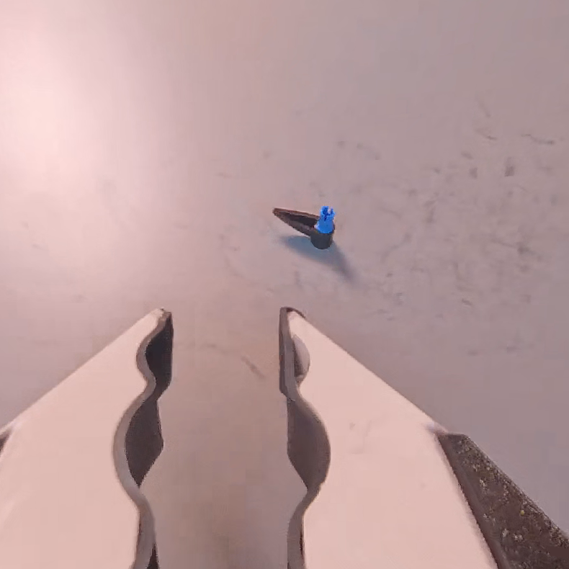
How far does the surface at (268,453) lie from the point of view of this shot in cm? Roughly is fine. 17
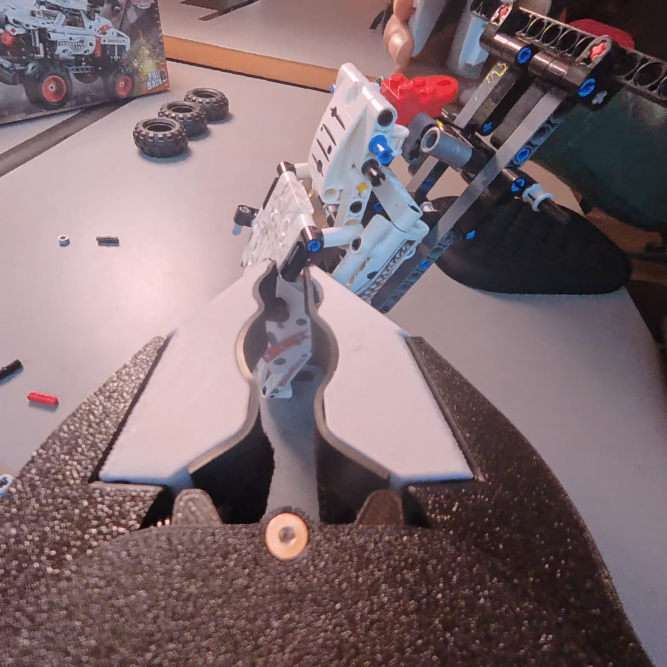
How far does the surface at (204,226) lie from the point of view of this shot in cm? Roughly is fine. 31
